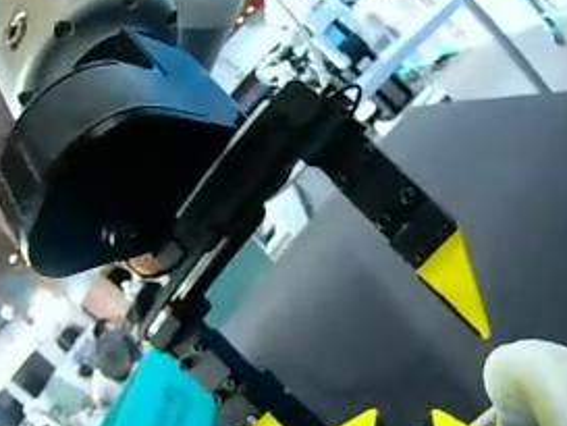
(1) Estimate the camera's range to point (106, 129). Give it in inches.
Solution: 4.2 in.
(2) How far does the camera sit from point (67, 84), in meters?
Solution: 0.112 m.
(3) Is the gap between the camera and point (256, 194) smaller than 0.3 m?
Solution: Yep.
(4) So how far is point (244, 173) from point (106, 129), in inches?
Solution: 2.3 in.
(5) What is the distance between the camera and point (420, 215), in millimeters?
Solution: 139 mm.
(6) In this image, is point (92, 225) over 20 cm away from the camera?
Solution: Nope.
